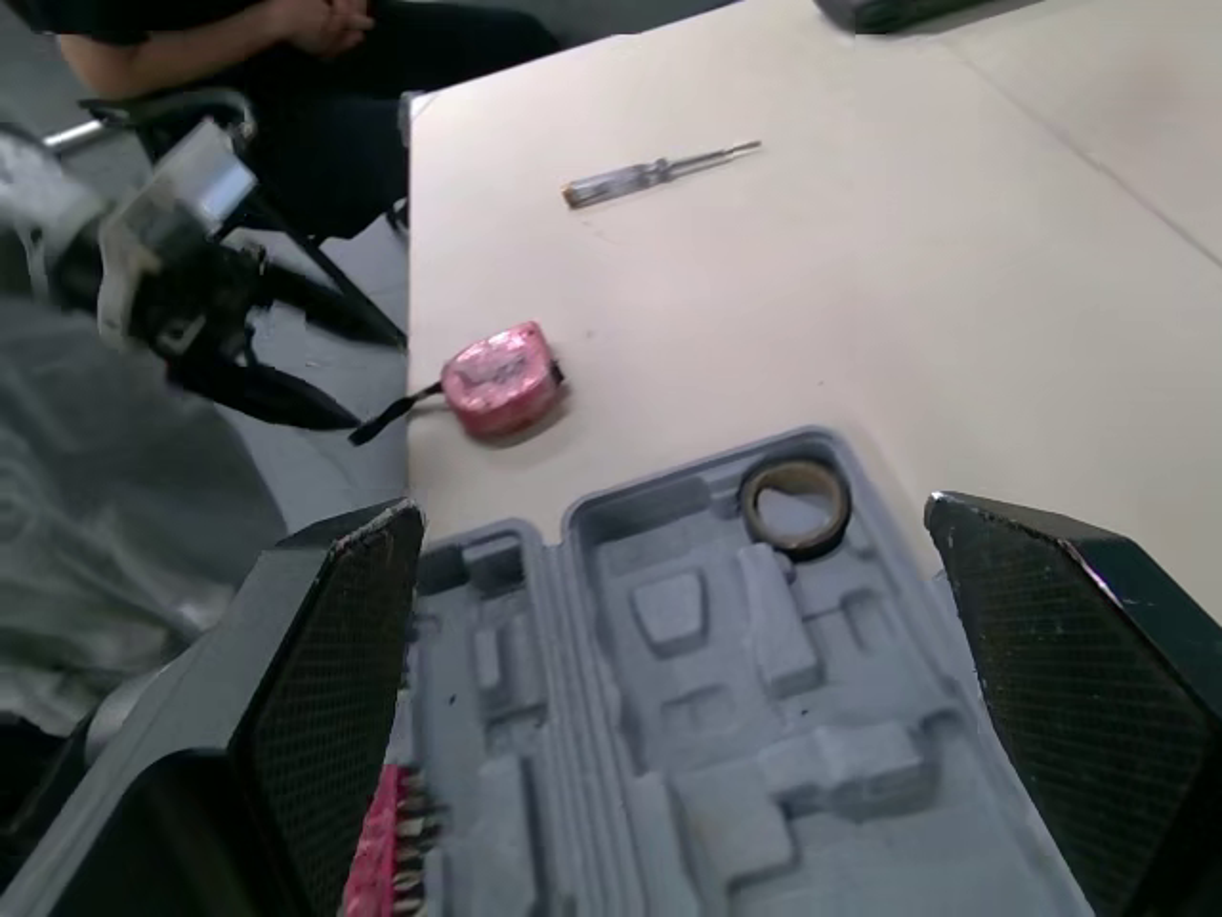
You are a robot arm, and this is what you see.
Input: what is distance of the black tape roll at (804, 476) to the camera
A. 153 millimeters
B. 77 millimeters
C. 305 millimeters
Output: C.
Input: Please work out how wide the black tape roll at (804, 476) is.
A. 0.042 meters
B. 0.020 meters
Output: A.
